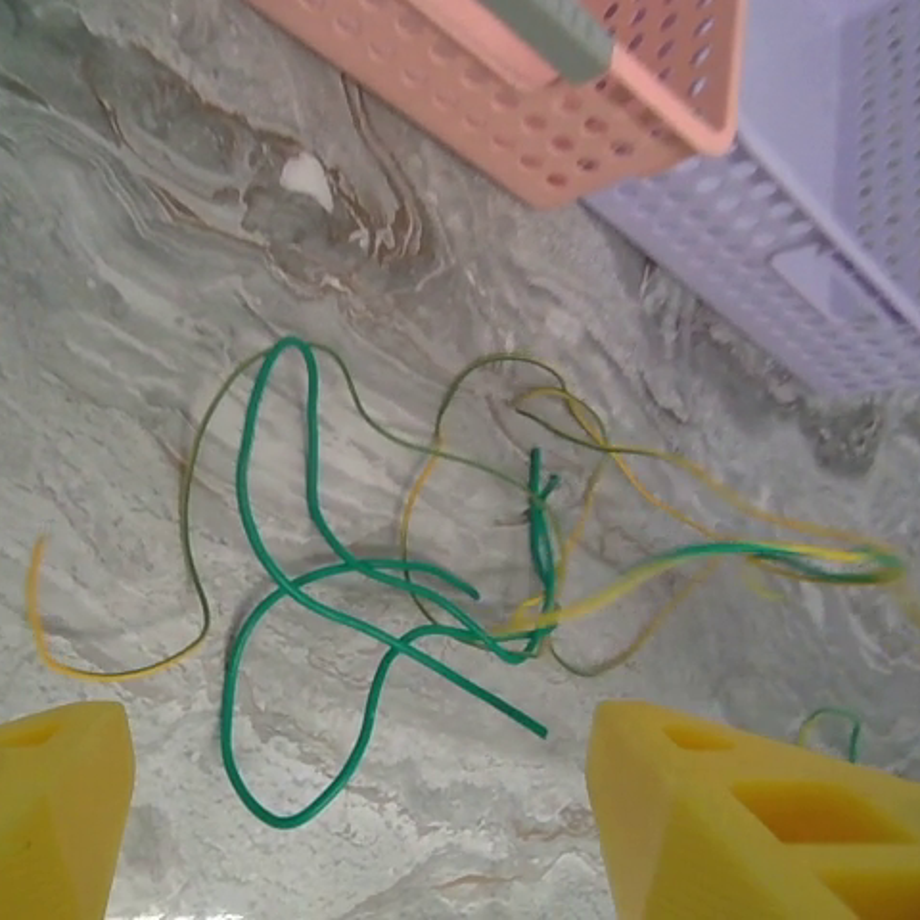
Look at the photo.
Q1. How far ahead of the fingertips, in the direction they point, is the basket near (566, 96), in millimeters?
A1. Around 212 mm forward.

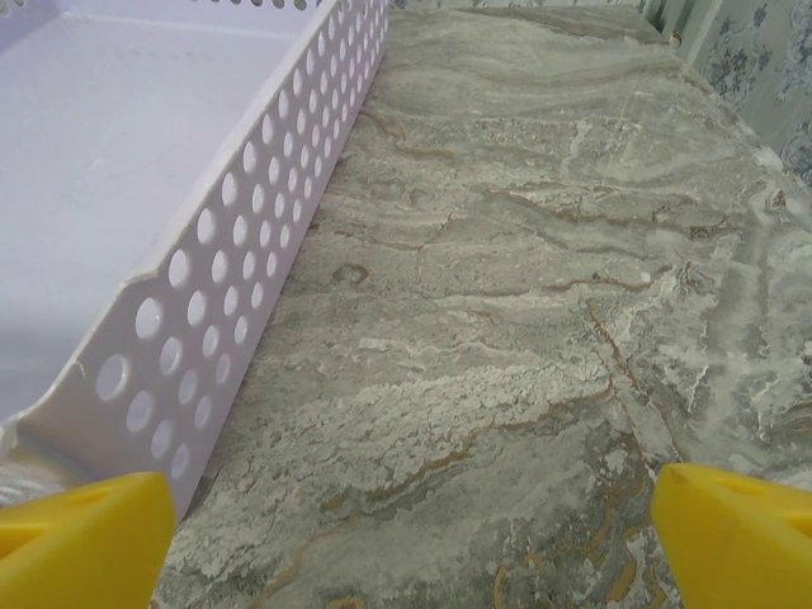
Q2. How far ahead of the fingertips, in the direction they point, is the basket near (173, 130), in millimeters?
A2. Around 207 mm forward.

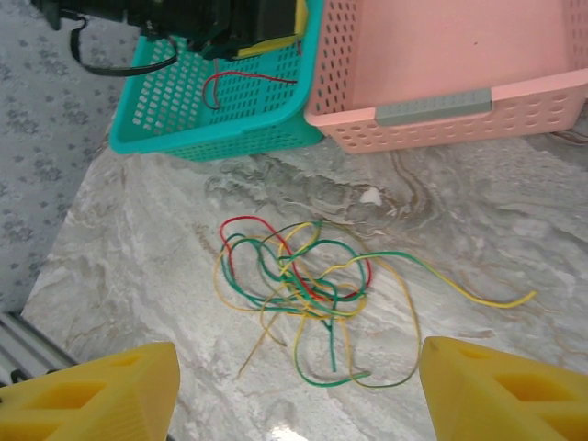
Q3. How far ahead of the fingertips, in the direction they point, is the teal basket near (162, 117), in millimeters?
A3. Around 398 mm forward.

